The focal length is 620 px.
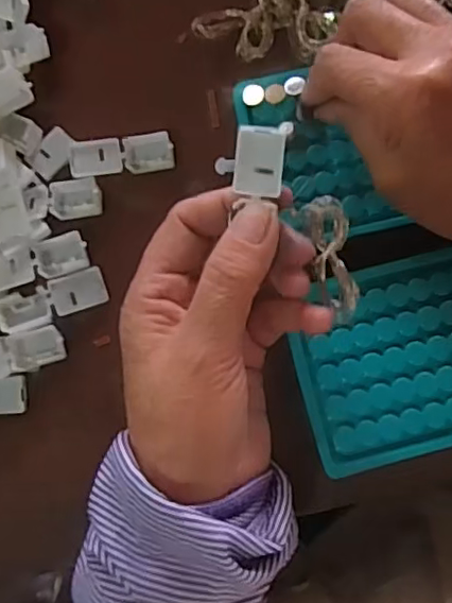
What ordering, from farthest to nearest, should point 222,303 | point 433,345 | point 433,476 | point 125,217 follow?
point 433,476, point 125,217, point 433,345, point 222,303

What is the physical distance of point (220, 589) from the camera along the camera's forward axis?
23.8 centimetres

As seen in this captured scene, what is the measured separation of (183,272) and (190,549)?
10.8cm

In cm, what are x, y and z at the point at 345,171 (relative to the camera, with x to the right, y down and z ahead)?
(6.3, -6.9, 31.9)

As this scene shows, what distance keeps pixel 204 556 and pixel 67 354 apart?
0.470 ft

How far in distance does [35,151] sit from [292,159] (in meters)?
0.143

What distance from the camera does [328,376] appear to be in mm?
317

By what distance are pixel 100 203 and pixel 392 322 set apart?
0.551 feet

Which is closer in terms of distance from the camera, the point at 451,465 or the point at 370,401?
the point at 370,401

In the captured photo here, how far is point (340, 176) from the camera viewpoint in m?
0.318

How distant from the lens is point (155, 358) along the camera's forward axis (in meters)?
0.249

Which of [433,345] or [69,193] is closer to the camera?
[433,345]

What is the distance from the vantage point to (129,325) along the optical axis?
0.261 m

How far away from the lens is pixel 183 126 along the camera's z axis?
34.6cm

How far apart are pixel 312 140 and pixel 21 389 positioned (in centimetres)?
20.0

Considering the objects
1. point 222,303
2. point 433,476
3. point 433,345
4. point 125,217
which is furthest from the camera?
point 433,476

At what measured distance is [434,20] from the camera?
0.254 meters

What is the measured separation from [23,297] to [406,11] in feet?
0.772

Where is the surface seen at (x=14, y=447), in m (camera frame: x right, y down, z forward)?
(-0.111, 0.076, 0.338)

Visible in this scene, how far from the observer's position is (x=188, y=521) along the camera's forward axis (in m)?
0.230

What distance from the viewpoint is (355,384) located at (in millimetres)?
316

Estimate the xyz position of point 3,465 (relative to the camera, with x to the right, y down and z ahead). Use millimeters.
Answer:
(-116, 86, 339)
